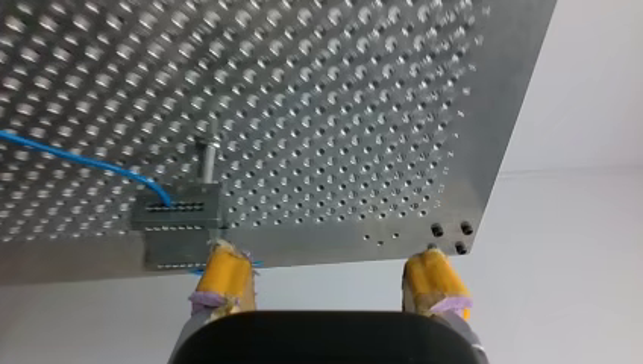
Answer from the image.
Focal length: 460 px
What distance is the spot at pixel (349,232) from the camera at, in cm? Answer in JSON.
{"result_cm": 45.0}
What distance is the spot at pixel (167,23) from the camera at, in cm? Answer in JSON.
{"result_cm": 29.4}
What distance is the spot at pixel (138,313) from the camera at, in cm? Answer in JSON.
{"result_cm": 66.3}
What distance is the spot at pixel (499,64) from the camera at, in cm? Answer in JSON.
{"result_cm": 34.0}
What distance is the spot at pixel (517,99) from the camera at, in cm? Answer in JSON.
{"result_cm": 36.2}
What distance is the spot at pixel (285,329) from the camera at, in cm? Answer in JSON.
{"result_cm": 7.8}
